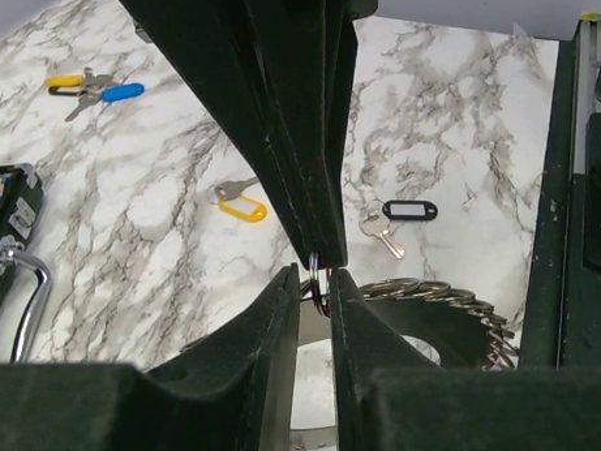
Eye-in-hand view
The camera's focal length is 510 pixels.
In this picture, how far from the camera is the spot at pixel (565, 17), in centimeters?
The depth is 63 cm.
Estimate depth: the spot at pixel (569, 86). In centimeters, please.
Depth: 54 cm.
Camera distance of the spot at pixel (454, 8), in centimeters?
Approximately 68 cm.
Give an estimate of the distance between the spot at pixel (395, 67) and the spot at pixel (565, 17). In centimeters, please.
Around 25 cm.
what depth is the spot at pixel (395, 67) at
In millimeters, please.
593 mm, roughly.
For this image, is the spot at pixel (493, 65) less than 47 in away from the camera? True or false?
true
